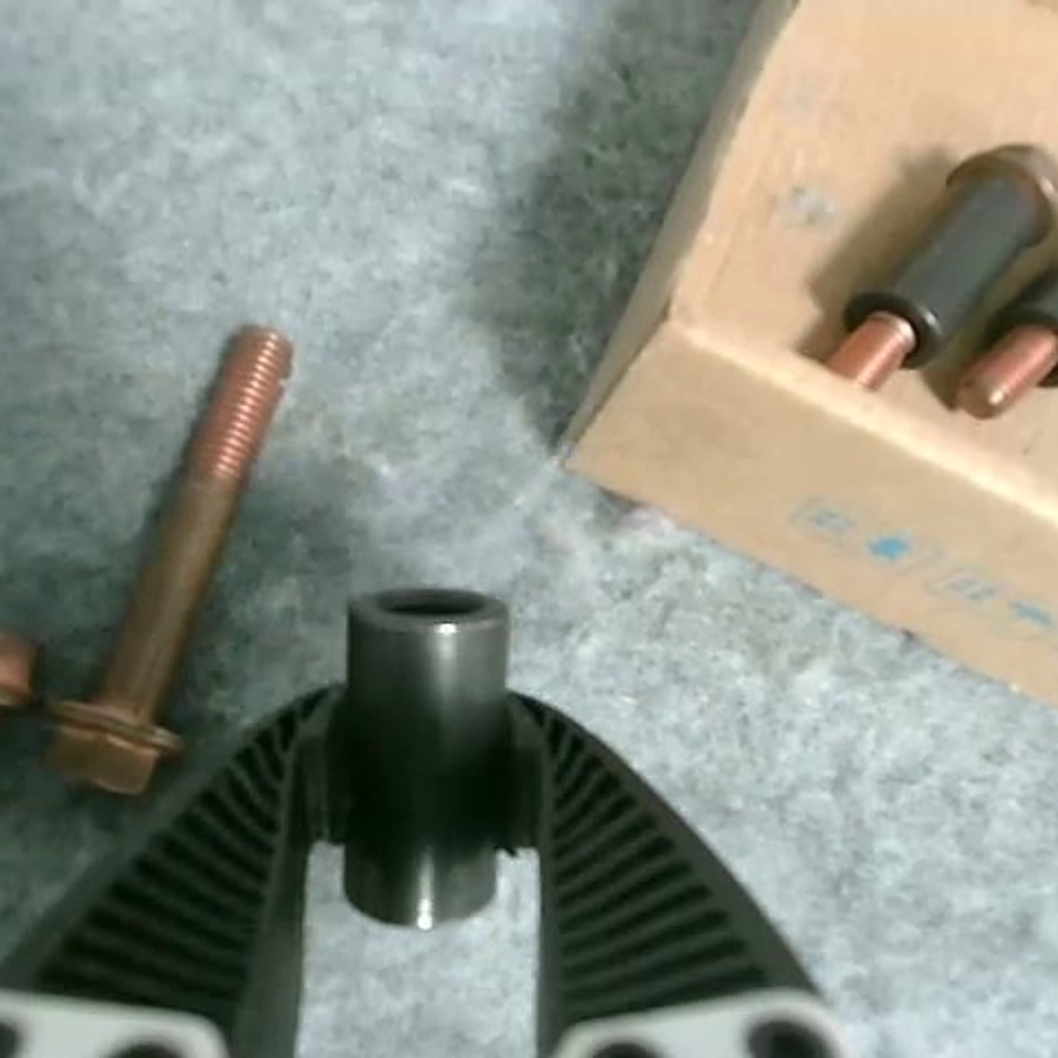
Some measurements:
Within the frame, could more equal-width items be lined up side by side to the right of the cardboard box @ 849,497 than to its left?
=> no
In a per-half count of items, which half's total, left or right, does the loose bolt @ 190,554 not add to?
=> right
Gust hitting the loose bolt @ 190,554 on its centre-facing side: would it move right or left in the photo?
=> left
